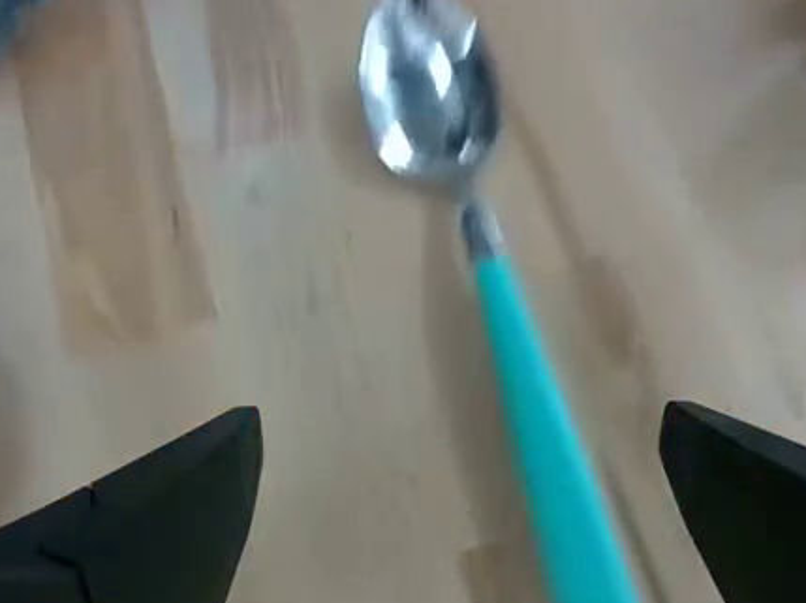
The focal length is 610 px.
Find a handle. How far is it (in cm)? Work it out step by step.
Position in the image: (590, 581)
Edge pixels: (515, 453), (578, 433)
Size in pixels = √((578 - 515)² + (453 - 433)²) = 66 px
Actual size ≈ 1.7 cm
Distance = focal length × actual size / size in pixels = 610 × 1.7 / 66 = 15.7 cm
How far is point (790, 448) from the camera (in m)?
0.084
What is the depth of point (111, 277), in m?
0.177
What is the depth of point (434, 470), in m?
0.163
